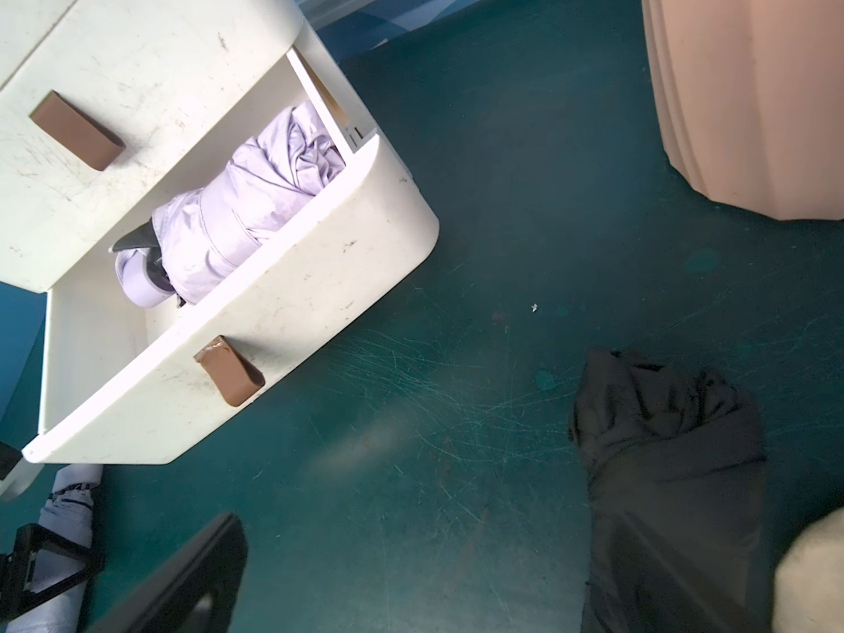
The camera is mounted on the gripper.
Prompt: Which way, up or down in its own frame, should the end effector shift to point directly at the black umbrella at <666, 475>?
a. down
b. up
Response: a.

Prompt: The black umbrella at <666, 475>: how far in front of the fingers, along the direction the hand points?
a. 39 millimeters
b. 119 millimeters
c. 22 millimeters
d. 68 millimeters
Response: d.

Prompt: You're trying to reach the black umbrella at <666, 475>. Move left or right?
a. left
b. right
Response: b.

